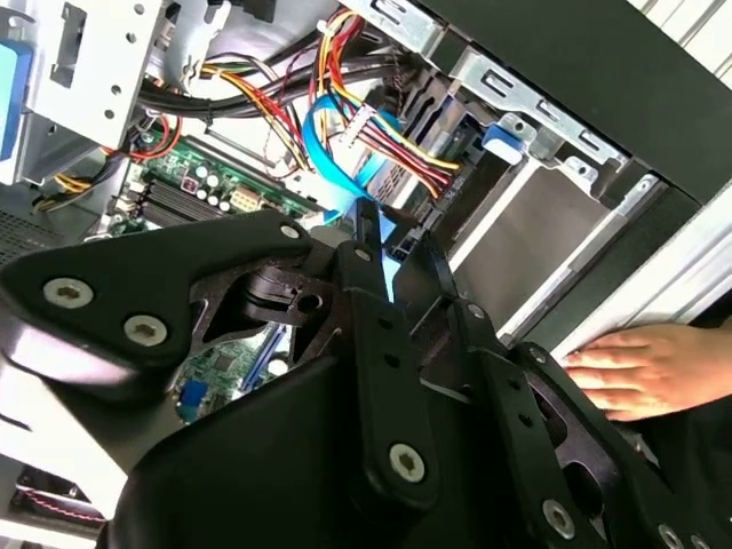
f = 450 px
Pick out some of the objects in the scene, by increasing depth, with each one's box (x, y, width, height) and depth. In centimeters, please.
- multicolored wire bundle: [311, 10, 148, 188], 18.6 cm
- multicolored wire bundle: [202, 65, 108, 105], 26.3 cm
- black cable bundle: [138, 55, 273, 64], 26.5 cm
- multicolored wire bundle: [34, 116, 148, 97], 29.6 cm
- green motherboard: [145, 142, 175, 76], 33.4 cm
- green motherboard: [174, 326, 100, 97], 44.4 cm

